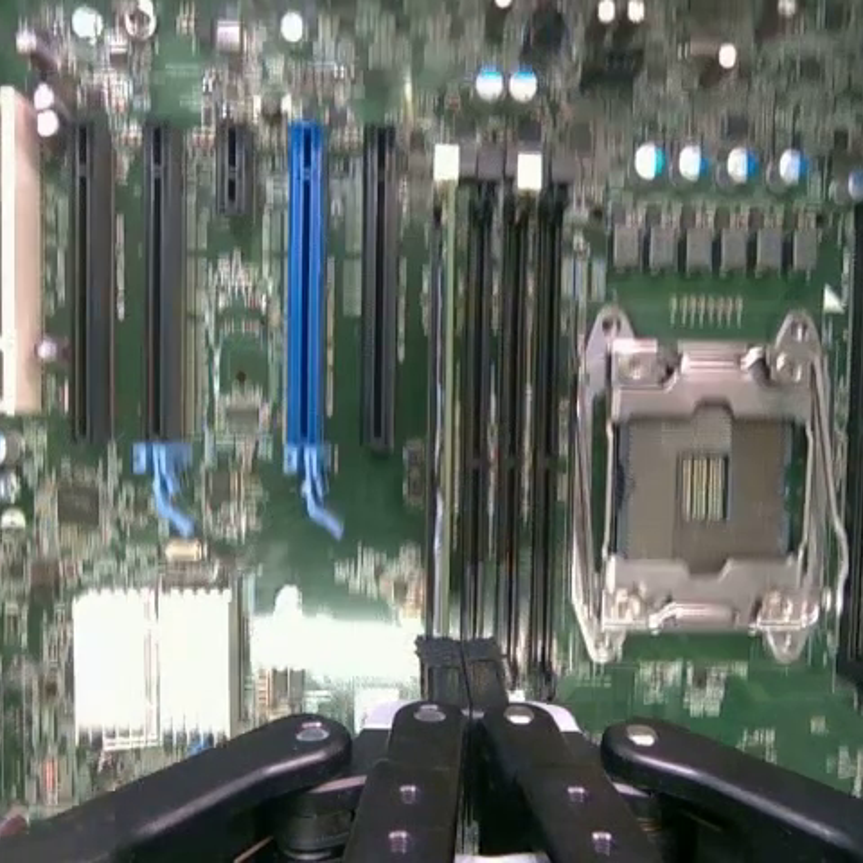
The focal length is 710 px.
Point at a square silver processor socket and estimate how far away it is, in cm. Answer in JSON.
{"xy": [705, 516], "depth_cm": 20.7}
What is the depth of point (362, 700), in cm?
21.0
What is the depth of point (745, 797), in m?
0.09
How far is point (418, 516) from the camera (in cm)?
20.8
